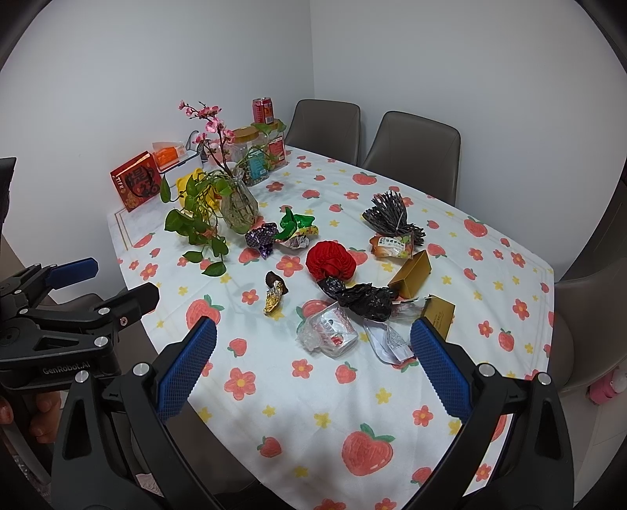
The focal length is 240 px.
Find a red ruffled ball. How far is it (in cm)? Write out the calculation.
Location: (327, 259)
Edges: (306, 261), (354, 260)
Size in the image = sqrt((354 - 306)^2 + (261 - 260)^2) = 48 px
Physical size: about 8.8 cm
Distance from the camera = focal length * physical size / size in the image = 240 * 8.8 / 48 = 44.0 cm
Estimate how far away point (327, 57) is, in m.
1.025
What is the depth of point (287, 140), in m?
1.273
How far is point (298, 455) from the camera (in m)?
0.254
